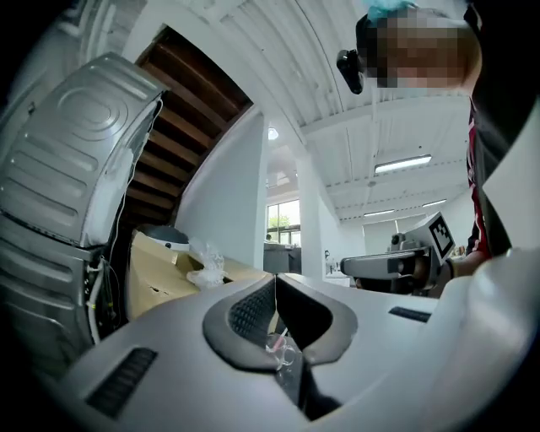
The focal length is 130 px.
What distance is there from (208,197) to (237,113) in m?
1.046

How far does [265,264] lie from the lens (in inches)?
41.14

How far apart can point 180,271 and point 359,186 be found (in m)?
3.594

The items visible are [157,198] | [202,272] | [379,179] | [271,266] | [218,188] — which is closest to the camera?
[202,272]

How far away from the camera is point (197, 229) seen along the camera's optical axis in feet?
4.253

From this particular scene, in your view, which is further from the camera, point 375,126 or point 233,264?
point 375,126

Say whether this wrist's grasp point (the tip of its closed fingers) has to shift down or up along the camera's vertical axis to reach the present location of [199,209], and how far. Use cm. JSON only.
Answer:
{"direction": "up", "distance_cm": 10.0}

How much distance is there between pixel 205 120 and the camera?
1142 millimetres

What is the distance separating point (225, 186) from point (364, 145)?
234.5cm

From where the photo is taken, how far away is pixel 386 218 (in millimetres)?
4657

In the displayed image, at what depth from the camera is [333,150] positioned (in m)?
2.027

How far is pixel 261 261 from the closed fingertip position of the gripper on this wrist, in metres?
0.766

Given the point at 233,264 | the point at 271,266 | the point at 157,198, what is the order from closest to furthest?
1. the point at 233,264
2. the point at 271,266
3. the point at 157,198

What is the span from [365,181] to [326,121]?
2075mm

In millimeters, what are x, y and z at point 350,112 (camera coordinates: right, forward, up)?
(1026, 1238, 1315)

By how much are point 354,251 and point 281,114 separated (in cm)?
606.1

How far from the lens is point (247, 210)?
923mm

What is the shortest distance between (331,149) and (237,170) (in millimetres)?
1780

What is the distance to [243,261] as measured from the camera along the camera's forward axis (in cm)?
80.8

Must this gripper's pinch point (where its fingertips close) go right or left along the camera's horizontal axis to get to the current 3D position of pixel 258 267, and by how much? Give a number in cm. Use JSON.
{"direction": "left", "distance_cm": 9.2}

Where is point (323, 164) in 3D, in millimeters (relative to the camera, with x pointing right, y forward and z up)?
(1056, 2391, 1008)

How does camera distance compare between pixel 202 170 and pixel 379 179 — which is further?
pixel 379 179

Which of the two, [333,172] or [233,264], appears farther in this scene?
[333,172]

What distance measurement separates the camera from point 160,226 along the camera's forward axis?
0.895 m

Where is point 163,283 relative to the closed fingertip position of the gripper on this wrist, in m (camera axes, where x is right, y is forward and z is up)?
(-0.295, 0.142, -0.131)

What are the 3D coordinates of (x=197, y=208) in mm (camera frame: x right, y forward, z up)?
(-903, 1435, 58)

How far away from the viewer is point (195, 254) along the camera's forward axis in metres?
0.707
